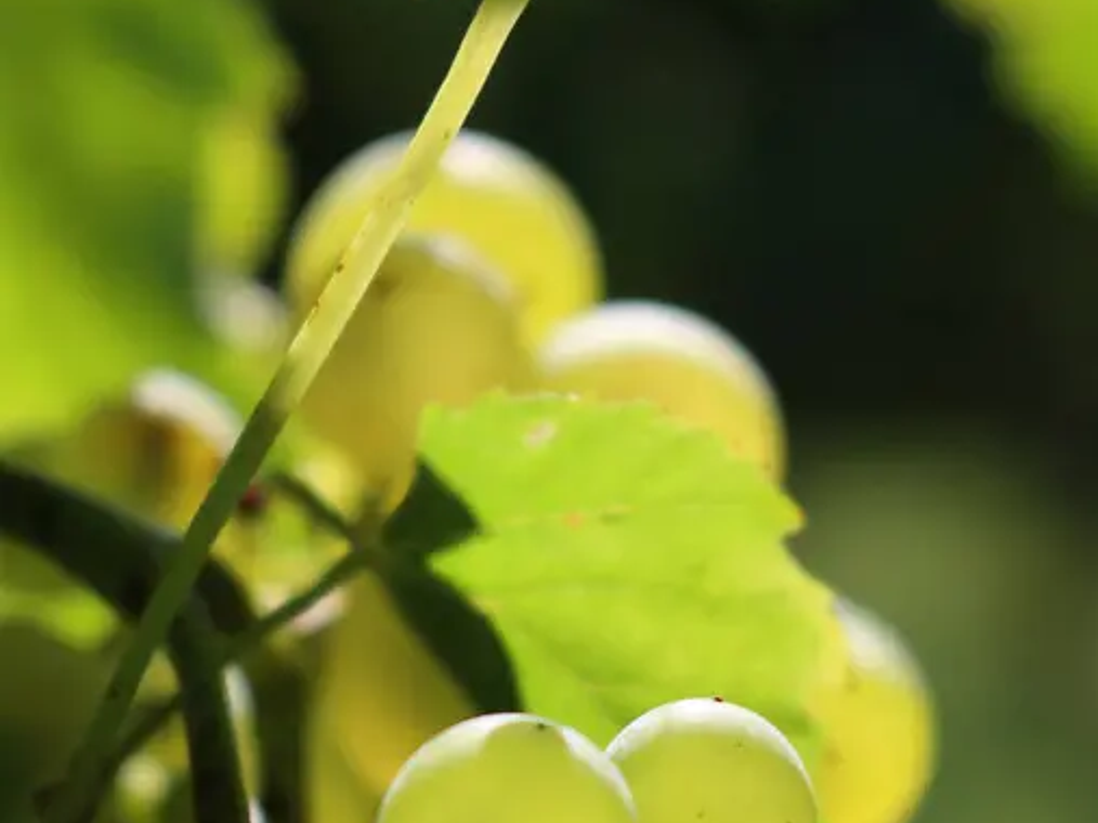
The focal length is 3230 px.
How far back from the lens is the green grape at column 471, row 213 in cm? About 21.5 centimeters
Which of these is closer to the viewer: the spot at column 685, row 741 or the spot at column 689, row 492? The spot at column 685, row 741
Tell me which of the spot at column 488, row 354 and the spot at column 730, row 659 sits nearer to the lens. The spot at column 730, row 659
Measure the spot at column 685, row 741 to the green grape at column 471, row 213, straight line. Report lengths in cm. About 8.5 centimeters
